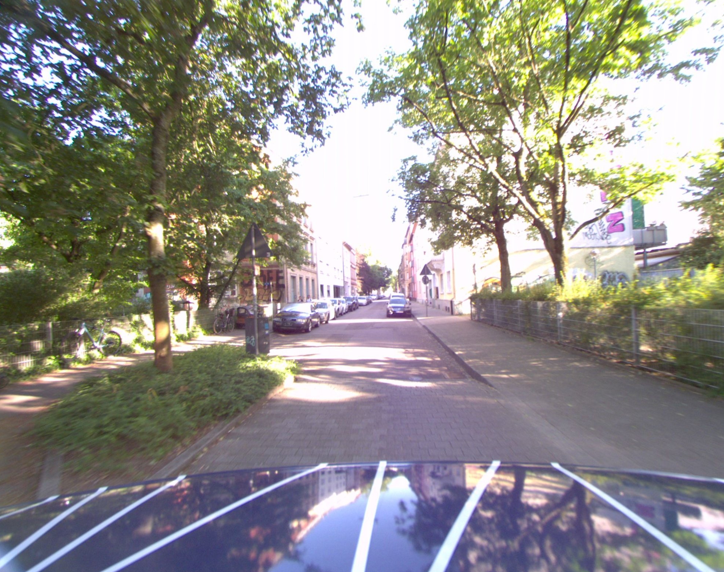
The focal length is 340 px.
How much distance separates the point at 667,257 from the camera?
21014mm

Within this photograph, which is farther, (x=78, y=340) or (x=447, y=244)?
(x=447, y=244)

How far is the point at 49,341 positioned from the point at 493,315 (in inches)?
535

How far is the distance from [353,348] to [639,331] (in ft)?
25.4

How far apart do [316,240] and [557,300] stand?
1178 inches

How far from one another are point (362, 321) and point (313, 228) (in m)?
17.0

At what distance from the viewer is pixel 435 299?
32.1 metres

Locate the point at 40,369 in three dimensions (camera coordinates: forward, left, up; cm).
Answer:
(812, 728, -191)

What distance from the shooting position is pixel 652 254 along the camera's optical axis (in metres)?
23.1

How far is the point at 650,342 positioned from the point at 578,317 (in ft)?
8.17

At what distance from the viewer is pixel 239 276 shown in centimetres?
2291

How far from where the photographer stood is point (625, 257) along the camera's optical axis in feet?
64.9

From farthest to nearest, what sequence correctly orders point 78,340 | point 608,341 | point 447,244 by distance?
point 447,244, point 78,340, point 608,341

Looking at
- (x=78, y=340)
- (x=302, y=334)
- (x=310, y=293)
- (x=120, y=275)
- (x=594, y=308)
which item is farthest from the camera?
(x=310, y=293)

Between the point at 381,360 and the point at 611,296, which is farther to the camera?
the point at 381,360

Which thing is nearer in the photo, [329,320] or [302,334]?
[302,334]

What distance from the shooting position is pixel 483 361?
7844 mm

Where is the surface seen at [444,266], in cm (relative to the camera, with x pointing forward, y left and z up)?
(2513, -640, 146)

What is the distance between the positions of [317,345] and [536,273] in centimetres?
1516

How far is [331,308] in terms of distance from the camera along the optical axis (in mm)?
21967

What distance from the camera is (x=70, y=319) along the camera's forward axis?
9747 millimetres

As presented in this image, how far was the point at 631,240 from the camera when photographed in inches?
782

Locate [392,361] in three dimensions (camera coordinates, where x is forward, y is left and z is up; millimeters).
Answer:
(8899, -855, -2024)
